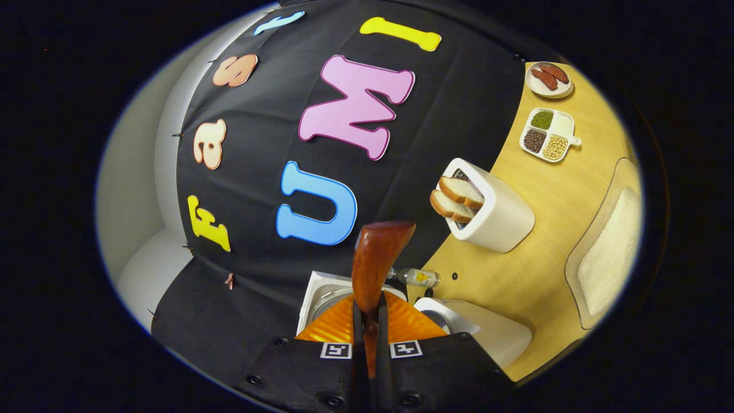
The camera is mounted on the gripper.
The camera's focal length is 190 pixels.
The estimated depth of point column 346, row 76 from the camera is 0.417 meters.
The camera depth at point column 288, row 310 is 0.714 meters.
The camera sees point column 279, row 327 at a depth of 0.722 meters.
